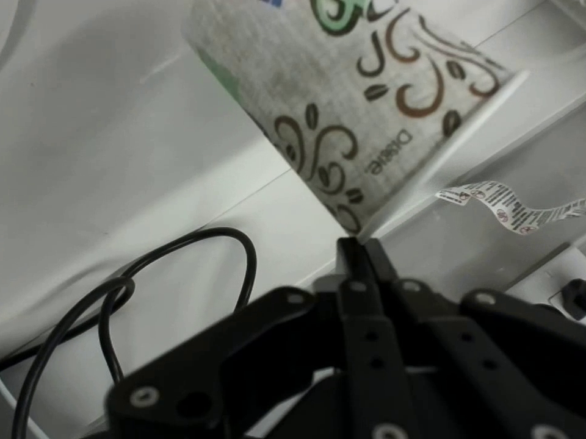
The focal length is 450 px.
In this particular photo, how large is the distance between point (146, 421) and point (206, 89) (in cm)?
25.2

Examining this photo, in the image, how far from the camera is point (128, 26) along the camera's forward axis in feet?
0.755

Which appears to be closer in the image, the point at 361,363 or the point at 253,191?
the point at 361,363

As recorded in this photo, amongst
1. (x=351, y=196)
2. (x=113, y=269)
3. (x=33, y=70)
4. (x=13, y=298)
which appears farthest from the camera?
(x=113, y=269)

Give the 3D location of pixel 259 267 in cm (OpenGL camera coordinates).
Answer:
(-3.2, -4.6, -42.3)

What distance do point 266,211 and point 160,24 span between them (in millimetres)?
228

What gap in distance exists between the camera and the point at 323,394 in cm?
8.9

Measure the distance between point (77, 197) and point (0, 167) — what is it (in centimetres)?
6.0

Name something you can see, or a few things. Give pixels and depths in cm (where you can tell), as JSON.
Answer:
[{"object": "cup", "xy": [370, 91], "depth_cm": 14.4}, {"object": "glossy black cable", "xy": [250, 260]}]

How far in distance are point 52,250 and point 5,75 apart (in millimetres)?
169

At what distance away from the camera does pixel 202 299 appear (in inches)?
16.53

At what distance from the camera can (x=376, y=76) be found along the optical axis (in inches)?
5.63

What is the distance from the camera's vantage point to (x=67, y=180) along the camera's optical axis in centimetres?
29.3

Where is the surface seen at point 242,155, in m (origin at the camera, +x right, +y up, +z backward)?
(-0.044, 0.055, -0.383)

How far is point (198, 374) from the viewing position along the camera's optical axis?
3.56 inches

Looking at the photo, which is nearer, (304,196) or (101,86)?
(101,86)

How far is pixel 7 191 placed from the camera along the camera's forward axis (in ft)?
0.894

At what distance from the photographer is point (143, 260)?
0.418 metres
